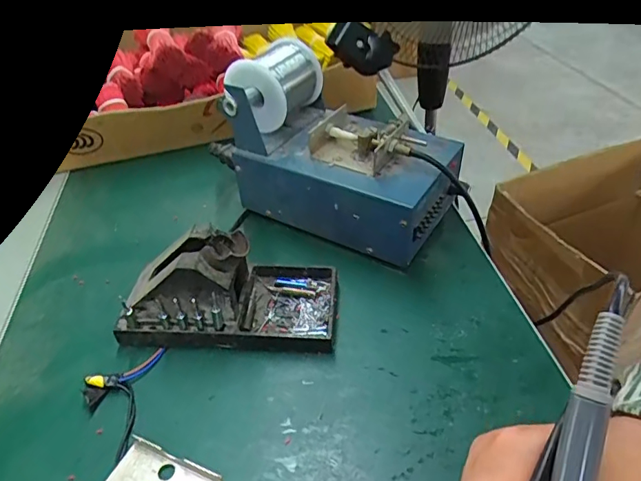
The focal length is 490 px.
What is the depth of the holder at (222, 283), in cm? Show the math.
Opposite edges: (123, 303), (337, 310)
True span ≈ 16.4 cm
Span in pixels = √((337 - 123)² + (310 - 303)²) = 214 px
Depth = focal length · true span / span in pixels = 490 · 16.4 / 214 = 37.6 cm
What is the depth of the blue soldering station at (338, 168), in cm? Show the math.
Opposite edges: (225, 73), (447, 212)
True span ≈ 24.2 cm
Span in pixels = √((447 - 225)² + (212 - 73)²) = 262 px
Depth = focal length · true span / span in pixels = 490 · 24.2 / 262 = 45.3 cm
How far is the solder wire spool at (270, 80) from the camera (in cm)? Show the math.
Opposite edges: (248, 101), (313, 52)
True span ≈ 7.8 cm
Span in pixels = √((313 - 248)² + (101 - 52)²) = 81 px
Depth = focal length · true span / span in pixels = 490 · 7.8 / 81 = 47.2 cm
